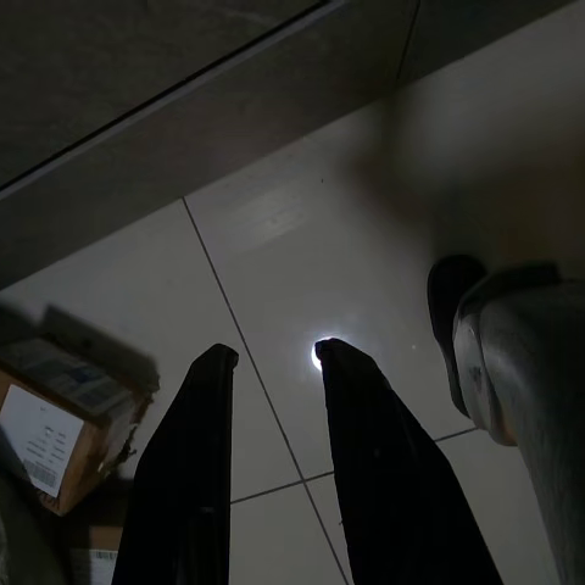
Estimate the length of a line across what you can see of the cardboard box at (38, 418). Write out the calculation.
Actual size ≈ 16.4 cm
Edges: (11, 471), (72, 354)
Size in the image = √((72 - 11)² + (471 - 354)²) = 132 px
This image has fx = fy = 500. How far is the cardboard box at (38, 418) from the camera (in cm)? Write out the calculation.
Distance from the camera = focal length × actual size / size in the image = 500 × 16.4 / 132 = 62.1 cm
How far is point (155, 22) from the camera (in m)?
0.24
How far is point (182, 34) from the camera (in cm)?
26.3
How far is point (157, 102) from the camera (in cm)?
32.7
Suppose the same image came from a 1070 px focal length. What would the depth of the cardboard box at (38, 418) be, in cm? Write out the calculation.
Distance from the camera = focal length × actual size / size in the image = 1070 × 16.4 / 132 = 132.9 cm
